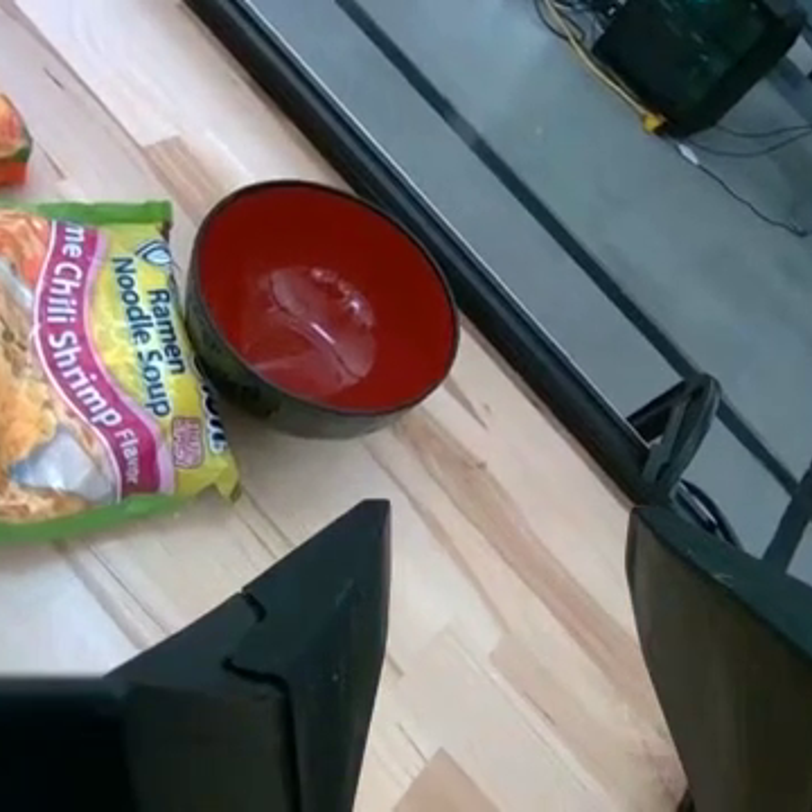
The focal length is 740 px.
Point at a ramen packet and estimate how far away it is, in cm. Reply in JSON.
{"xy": [80, 440], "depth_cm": 25.4}
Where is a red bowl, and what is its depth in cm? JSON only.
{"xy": [321, 303], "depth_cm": 33.1}
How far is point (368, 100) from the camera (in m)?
1.965
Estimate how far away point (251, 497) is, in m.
0.316
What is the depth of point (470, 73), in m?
2.258
